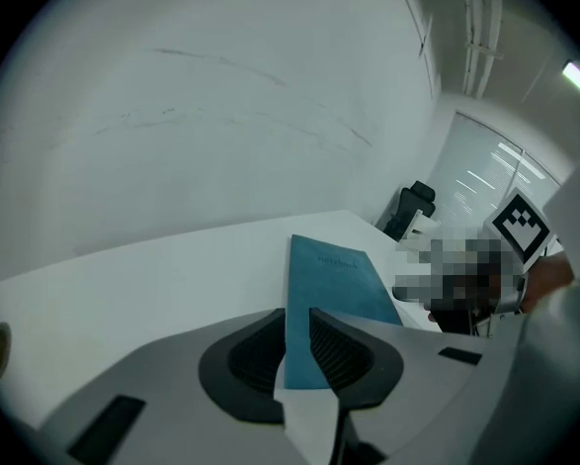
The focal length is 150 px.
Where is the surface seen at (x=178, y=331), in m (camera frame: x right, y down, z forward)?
(-0.097, 0.084, 0.097)

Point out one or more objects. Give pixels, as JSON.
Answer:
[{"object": "teal notebook", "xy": [332, 284]}]

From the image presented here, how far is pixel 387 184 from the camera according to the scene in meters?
1.21

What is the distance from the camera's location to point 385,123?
0.68 metres

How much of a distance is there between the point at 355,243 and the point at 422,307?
0.612 ft

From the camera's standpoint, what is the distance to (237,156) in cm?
36.8

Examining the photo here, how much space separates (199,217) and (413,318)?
0.53 metres

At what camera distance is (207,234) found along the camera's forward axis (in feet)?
0.70

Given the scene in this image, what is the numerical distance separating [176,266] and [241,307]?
3.67 inches

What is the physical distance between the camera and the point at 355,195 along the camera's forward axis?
914mm

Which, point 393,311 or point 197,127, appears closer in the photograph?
point 393,311

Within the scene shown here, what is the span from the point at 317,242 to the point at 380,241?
0.779 ft

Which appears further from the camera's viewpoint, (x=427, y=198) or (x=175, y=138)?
(x=427, y=198)

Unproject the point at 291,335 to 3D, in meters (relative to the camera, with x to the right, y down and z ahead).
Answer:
(0.001, 0.099, 0.126)

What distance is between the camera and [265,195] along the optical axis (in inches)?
19.53

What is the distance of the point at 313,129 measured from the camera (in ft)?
1.50

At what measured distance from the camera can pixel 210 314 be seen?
121 mm
